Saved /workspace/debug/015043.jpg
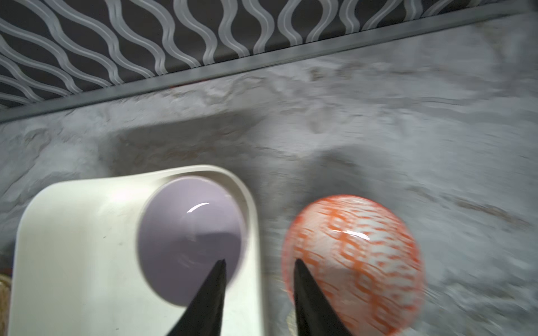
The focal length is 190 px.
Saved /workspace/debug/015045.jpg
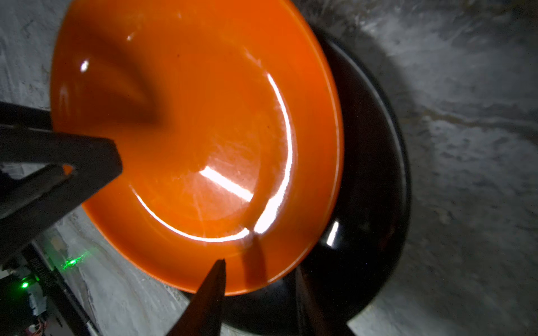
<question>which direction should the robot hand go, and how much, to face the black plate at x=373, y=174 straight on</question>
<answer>5.2 cm right and 4.6 cm up should do it.</answer>
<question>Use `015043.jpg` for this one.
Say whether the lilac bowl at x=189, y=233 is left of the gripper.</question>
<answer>Yes</answer>
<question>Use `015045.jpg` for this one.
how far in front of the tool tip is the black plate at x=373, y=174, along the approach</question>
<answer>Around 1.0 cm to go.</answer>
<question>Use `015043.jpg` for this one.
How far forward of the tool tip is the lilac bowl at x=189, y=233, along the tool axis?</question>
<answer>Something like 9.4 cm.</answer>
